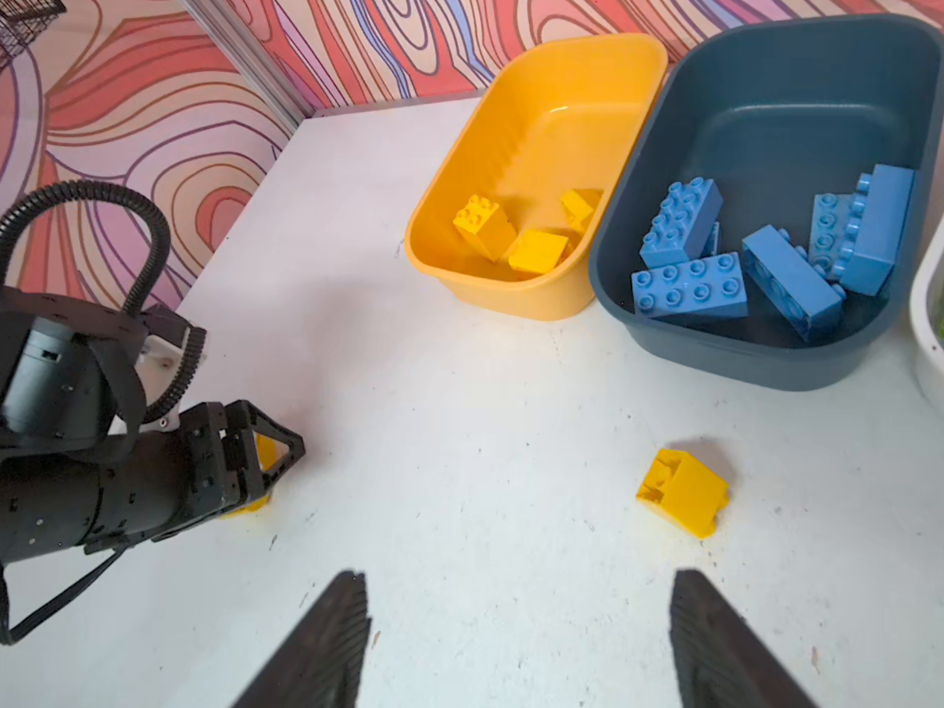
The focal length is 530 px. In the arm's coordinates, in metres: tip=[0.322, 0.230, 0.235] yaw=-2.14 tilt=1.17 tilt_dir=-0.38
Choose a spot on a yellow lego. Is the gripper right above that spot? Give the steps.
Yellow lego: pixel (683, 491)
Where the gripper would land: (688, 687)
Error right in the image ≈ 0.018 m
Error up in the image ≈ 0.078 m
Image right, in the arm's axes = (cos(yaw), sin(yaw)) = (cos(-2.14), sin(-2.14)) = (-0.539, -0.842)
Image up, in the arm's axes = (-sin(yaw), cos(yaw)) = (0.842, -0.539)
Move = error right × image right + error up × image up = 0.018 × (-0.539, -0.842) + 0.078 × (0.842, -0.539) = (0.056, -0.057) m
Target = tip + move = (0.322, 0.230) + (0.056, -0.057) = (0.378, 0.173) m
Length of the move = √(0.056² + (-0.057)²) = 0.080 m
Lined up (within 0.02 m)? 0.080 ≥ 0.02, so no
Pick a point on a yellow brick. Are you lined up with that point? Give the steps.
Yellow brick: pixel (537, 251)
Where the gripper would land: (688, 687)
Error right in the image ≈ -0.052 m
Error up in the image ≈ 0.254 m
Image right, in the arm's axes = (cos(yaw), sin(yaw)) = (cos(-2.14), sin(-2.14)) = (-0.539, -0.842)
Image up, in the arm's axes = (-sin(yaw), cos(yaw)) = (0.842, -0.539)
Move = error right × image right + error up × image up = -0.052 × (-0.539, -0.842) + 0.254 × (0.842, -0.539) = (0.242, -0.093) m
Target = tip + move = (0.322, 0.230) + (0.242, -0.093) = (0.564, 0.137) m
Length of the move = √(0.242² + (-0.093)²) = 0.259 m
Lined up (within 0.02 m)? 0.259 ≥ 0.02, so no
